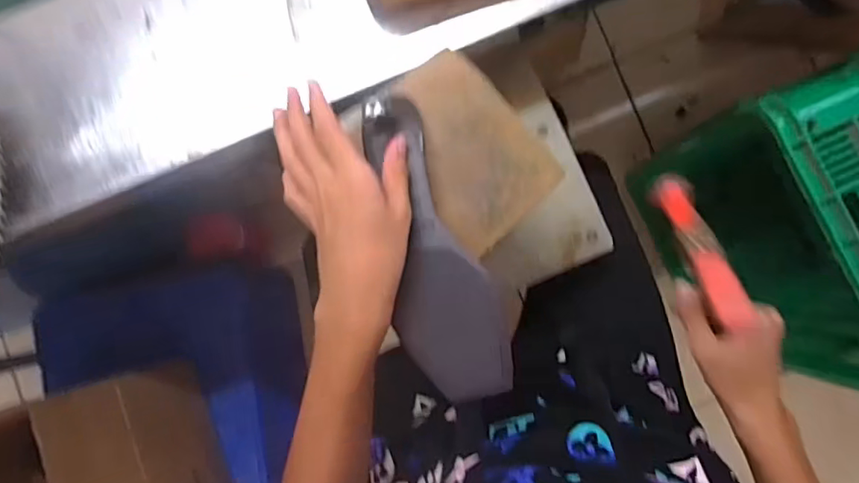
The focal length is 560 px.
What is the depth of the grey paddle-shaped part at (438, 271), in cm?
42.5
